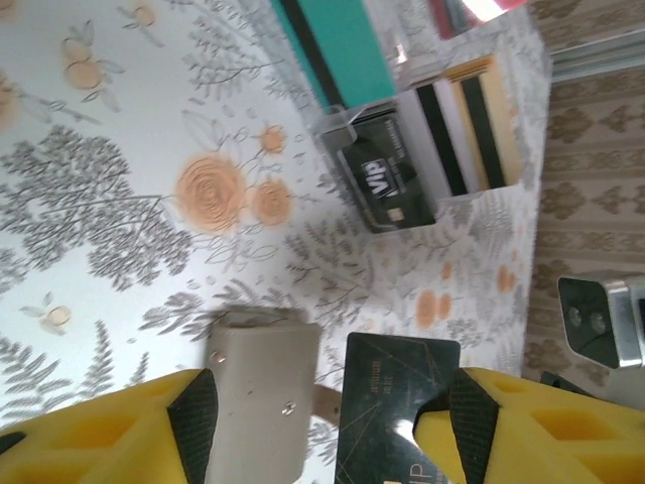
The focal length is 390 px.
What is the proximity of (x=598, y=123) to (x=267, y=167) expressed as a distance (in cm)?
70.2

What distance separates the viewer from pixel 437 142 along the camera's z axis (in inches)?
9.97

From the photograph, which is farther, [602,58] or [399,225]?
[602,58]

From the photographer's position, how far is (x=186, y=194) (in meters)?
0.203

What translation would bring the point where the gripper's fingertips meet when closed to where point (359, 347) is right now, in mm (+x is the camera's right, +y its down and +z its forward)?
(14, 15, 90)

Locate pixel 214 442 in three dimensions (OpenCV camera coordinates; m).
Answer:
(-0.060, 0.108, 0.211)

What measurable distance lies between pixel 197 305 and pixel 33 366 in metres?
0.074

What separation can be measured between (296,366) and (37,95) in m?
0.193

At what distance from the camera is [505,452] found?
0.216ft

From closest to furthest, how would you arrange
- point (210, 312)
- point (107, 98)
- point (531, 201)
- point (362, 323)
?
point (107, 98), point (210, 312), point (362, 323), point (531, 201)

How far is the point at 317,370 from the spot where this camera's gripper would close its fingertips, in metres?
0.199

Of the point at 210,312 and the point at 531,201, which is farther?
the point at 531,201

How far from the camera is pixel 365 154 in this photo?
10.39 inches

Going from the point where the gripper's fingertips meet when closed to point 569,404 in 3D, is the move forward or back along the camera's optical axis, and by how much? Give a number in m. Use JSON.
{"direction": "back", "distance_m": 0.025}

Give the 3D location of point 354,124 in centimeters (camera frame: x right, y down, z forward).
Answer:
(1.8, -7.6, 25.2)

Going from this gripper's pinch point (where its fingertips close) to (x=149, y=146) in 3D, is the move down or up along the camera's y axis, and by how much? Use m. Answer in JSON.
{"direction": "up", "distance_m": 0.080}

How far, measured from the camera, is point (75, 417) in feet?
0.222

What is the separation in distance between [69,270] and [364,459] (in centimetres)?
15.7

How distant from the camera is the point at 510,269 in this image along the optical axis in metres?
0.576

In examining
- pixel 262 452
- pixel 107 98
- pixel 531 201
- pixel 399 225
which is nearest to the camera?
pixel 107 98

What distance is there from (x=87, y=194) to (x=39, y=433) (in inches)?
5.18

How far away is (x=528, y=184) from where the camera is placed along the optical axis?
620 mm

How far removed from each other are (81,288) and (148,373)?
0.054m

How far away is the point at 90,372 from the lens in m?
0.173

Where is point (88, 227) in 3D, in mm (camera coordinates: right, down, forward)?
(-104, -7, 170)

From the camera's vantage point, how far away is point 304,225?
0.873ft
